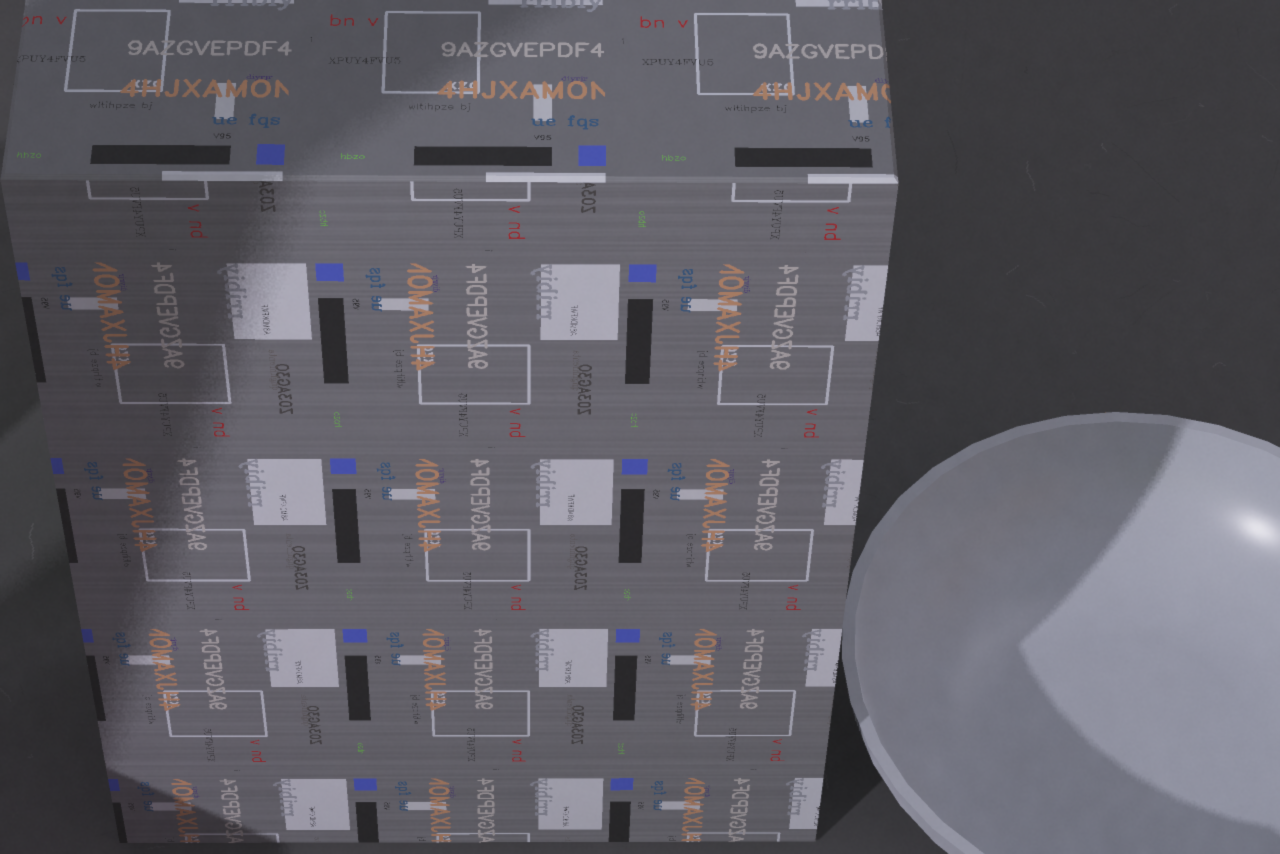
<question>distance from camera to the spot at (909, 491)?</question>
<answer>796 millimeters</answer>
<question>distance from camera to the spot at (683, 848)?</question>
<answer>776 millimeters</answer>
<question>distance from camera to the spot at (1236, 303)?</question>
<answer>887 millimeters</answer>
<question>distance from camera to the spot at (914, 773)?</question>
<answer>771 millimeters</answer>
<question>distance from camera to the spot at (900, 845)?</question>
<answer>778 millimeters</answer>
<question>distance from camera to the spot at (668, 795)?</question>
<answer>760 millimeters</answer>
<question>Please determine how far apart the spot at (914, 773) and the spot at (683, 848) are.</question>
<answer>57 millimeters</answer>
<question>Depth estimate for the spot at (286, 792), please.</question>
<answer>756 millimeters</answer>
